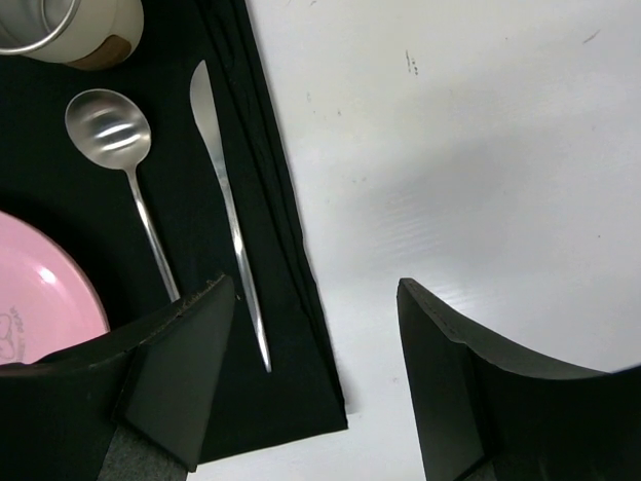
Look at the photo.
What is the distance between the camera and the spot at (107, 237), in m? Reply in plain English.
0.279 meters.
Distance of the spot at (198, 22) from the lens, in m? Reply in plain English.
Depth: 0.252 meters.
what depth is the spot at (25, 74) at
I need it in m. Reply in plain English.
Depth: 0.260 meters.
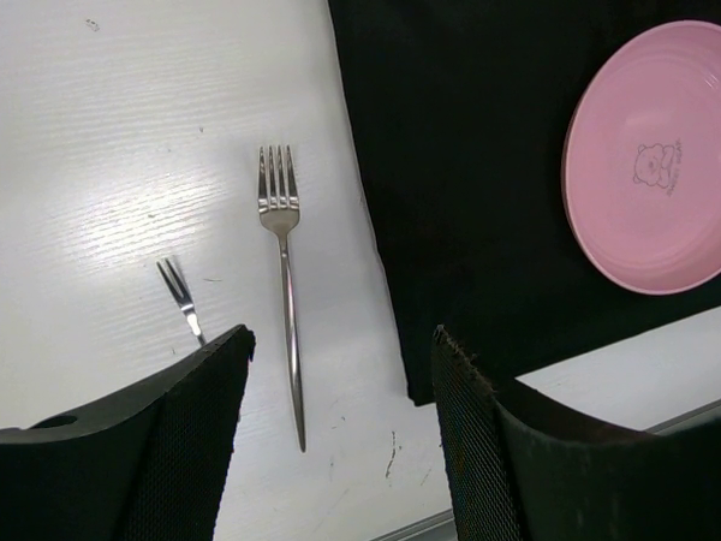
What is the distance between the camera and the spot at (407, 471), in m? Reply in plain English.
0.380 meters.
Distance of the spot at (29, 385) from the lens, in m? Reply in plain English.
Depth: 0.300 meters.
what depth is the spot at (661, 350) at
I need it in m. Reply in plain English.
Depth: 0.421 meters.
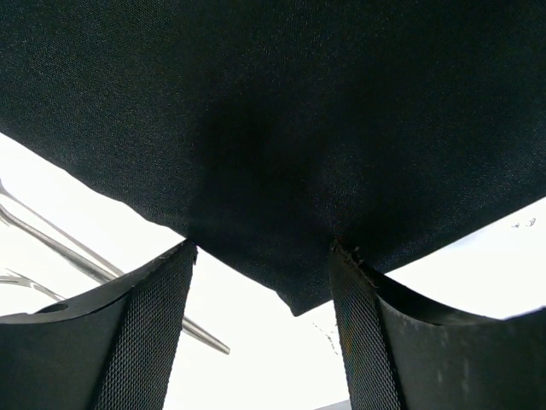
What is the distance between the camera and the spot at (235, 308), in m? Reply in plain English.
0.201 meters.
Distance of the spot at (320, 120) from the lens, in m? Reply in plain English.
Depth: 0.108 meters.
what depth is the spot at (296, 184) at
I need it in m. Reply in plain English.
Depth: 0.125 meters.
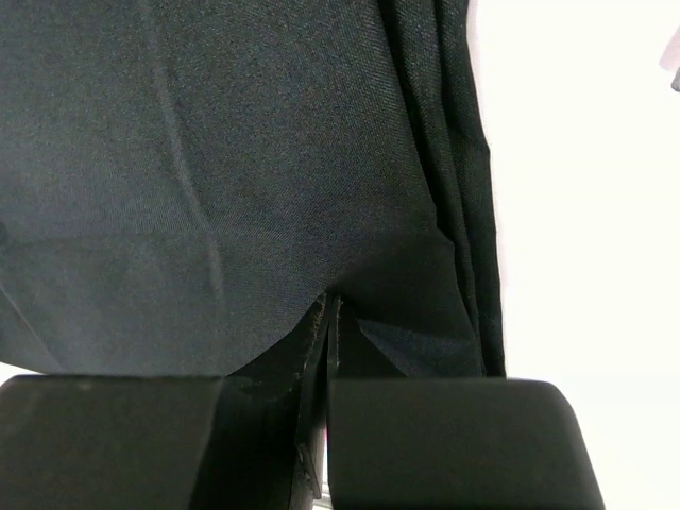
What is the distance between the camera and the spot at (624, 369), in m? Reply in plain English.
0.126 meters.
Distance of the spot at (198, 54) from the lens, in m? Reply in plain English.
Depth: 0.109 meters.
what depth is the spot at (3, 347) at
I need it in m. Reply in plain English.
Depth: 0.262 meters.
